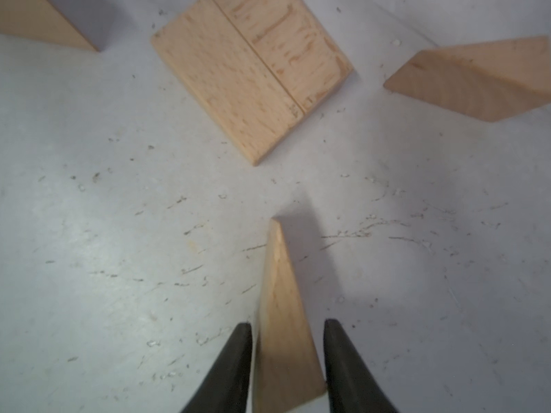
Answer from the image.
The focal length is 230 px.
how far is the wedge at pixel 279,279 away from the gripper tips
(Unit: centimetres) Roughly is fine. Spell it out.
Three centimetres
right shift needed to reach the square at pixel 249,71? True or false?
False
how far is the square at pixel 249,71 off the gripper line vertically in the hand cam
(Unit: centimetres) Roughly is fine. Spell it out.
Nine centimetres up
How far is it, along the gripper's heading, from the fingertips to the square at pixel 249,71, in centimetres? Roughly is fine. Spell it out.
Five centimetres
